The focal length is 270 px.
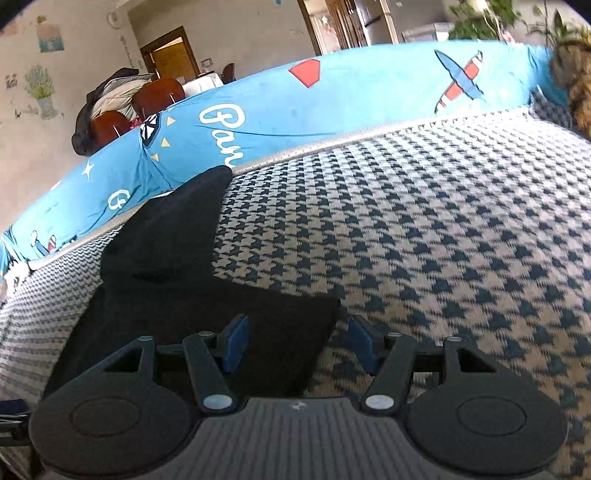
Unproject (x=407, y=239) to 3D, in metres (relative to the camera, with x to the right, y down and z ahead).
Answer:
(0.092, -0.014, 0.217)

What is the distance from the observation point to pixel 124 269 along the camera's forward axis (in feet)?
0.920

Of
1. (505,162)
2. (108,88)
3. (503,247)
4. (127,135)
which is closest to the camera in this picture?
(503,247)

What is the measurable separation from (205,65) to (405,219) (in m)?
4.356

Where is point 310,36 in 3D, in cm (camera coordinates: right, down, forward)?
(19.4, -322.7, 307.7)

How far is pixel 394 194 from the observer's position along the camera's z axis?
274 millimetres

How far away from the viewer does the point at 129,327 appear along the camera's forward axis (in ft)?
0.679

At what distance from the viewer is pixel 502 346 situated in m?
0.118

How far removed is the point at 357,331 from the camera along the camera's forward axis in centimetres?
11.1

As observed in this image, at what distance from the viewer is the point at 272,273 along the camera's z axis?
237 millimetres

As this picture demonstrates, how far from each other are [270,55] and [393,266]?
4.204 metres

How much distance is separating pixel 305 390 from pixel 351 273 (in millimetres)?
97

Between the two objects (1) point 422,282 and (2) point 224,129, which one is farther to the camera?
(2) point 224,129

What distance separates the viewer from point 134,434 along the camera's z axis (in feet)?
0.132

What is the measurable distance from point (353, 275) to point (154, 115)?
0.526 meters

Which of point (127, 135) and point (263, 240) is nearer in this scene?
point (263, 240)

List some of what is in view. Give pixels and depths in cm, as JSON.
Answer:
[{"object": "blue backrest cover", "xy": [369, 96], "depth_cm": 42.5}, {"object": "houndstooth cover", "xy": [443, 229], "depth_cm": 21.1}, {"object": "black garment", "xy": [192, 281], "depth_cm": 25.4}]

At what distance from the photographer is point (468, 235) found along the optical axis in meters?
0.196
